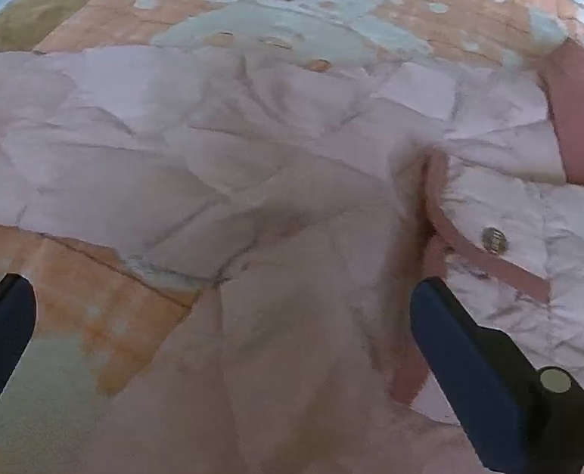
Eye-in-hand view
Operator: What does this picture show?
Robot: A pale pink quilted jacket lies spread out on a patterned surface, with dark gripper fingers at the edges of the view.
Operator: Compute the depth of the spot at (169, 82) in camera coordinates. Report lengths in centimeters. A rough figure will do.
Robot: The spot at (169, 82) sits about 31 centimetres away.
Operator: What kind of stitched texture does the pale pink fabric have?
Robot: Quilted
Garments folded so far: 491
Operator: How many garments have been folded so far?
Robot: So far, 491 garments have been folded.
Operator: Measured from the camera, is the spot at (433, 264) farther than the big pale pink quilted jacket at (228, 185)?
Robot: No.
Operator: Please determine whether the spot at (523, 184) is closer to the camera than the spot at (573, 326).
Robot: No.
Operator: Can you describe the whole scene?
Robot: A pale pink quilted garment with darker pink trim is laid out on an orange and pale green patterned surface. A pocket with a snap is visible on the right side. Dark gripper fingers reach in from the lower left and lower right.
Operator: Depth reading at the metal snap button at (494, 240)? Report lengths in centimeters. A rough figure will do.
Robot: 22 centimetres or so.
